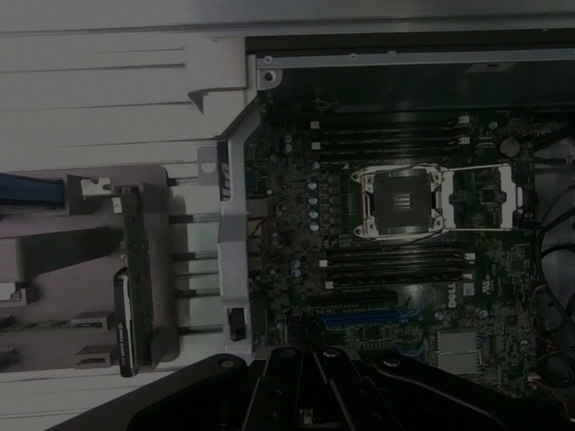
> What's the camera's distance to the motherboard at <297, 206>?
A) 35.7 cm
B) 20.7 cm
A
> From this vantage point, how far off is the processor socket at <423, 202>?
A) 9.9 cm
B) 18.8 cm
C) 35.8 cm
C
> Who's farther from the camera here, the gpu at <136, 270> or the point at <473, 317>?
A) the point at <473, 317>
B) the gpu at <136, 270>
A
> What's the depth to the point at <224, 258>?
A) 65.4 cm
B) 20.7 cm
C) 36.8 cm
B
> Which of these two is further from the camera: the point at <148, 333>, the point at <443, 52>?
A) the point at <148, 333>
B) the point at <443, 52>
A
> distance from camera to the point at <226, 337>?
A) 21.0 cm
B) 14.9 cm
A
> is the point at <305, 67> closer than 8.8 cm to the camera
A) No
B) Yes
A
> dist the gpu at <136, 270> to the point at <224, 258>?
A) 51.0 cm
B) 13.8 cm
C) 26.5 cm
B
